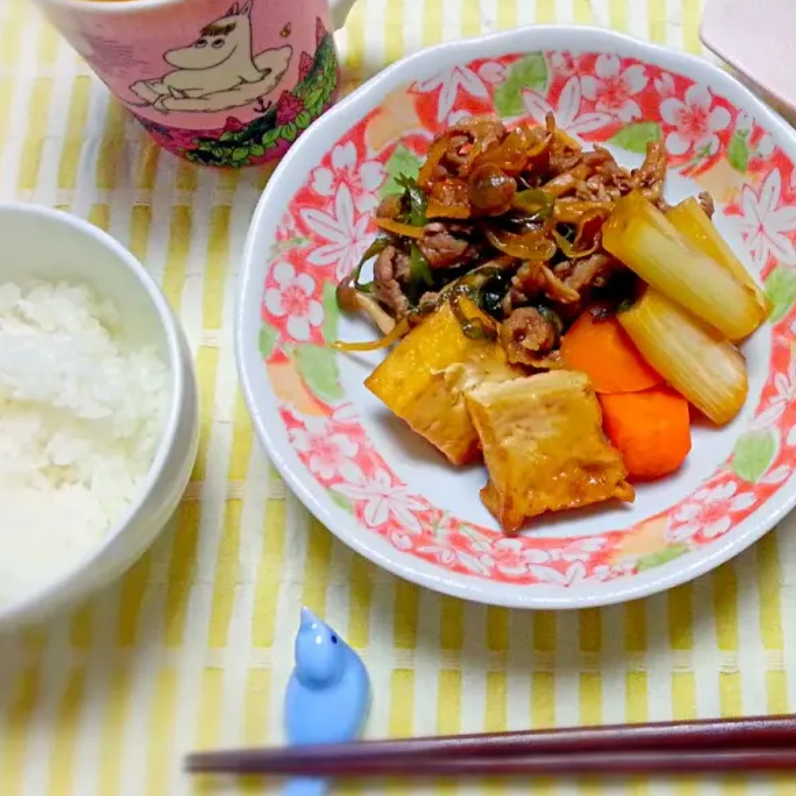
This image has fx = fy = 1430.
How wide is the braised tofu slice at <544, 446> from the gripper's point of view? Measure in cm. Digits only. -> 4.3
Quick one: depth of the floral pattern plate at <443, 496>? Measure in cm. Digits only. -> 41.5
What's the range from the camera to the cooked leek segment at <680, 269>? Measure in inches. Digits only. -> 16.4
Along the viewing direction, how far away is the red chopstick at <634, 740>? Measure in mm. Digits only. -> 397
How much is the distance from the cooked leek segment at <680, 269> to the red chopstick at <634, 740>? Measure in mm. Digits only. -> 134
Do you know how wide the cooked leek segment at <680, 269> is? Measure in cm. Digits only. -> 1.6
